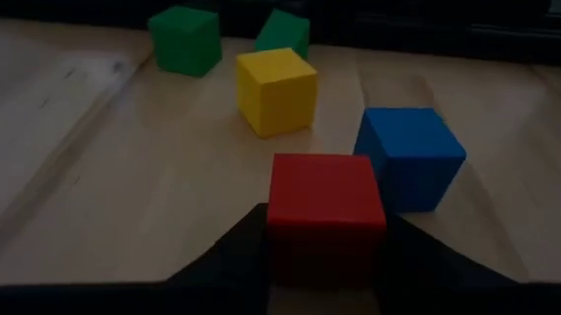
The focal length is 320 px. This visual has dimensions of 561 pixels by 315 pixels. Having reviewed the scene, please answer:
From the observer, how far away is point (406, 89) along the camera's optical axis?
0.191 meters

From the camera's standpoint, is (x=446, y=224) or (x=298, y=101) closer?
(x=446, y=224)

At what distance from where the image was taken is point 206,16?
0.197 meters

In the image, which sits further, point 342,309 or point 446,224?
point 446,224

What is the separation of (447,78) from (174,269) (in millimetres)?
197

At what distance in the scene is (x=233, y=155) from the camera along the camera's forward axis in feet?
0.462

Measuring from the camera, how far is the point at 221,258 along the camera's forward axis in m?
0.068

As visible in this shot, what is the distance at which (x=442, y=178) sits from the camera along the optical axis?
4.08 inches

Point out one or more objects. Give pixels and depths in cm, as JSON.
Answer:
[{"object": "yellow cube", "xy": [277, 90], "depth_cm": 14.1}, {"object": "red cube", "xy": [326, 198], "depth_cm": 8.5}, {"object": "blue cube", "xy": [410, 157], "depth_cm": 9.7}]

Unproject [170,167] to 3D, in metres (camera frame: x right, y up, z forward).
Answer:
(-0.046, -0.004, 0.134)

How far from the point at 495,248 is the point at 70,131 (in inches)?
7.20

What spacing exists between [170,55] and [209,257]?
0.156 metres

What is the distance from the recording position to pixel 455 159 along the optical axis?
3.89 inches

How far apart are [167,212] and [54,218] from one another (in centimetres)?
3.8

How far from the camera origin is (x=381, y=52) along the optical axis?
233 millimetres

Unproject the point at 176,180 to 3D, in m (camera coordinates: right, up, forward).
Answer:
(-0.041, -0.009, 0.129)

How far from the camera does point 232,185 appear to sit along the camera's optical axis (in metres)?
0.127

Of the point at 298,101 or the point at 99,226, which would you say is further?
the point at 298,101
